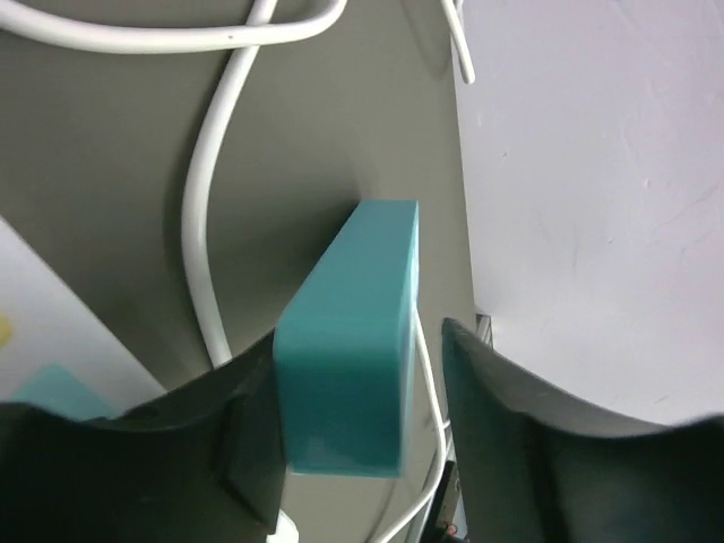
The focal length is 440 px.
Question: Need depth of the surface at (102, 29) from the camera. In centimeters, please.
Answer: 10.9 centimeters

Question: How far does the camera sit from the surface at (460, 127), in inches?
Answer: 18.3 inches

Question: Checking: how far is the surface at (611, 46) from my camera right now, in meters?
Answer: 0.368 meters

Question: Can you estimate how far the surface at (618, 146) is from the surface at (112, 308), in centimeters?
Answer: 44.5 centimeters

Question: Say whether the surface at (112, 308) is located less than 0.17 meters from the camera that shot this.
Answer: Yes

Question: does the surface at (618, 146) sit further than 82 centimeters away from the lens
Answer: No

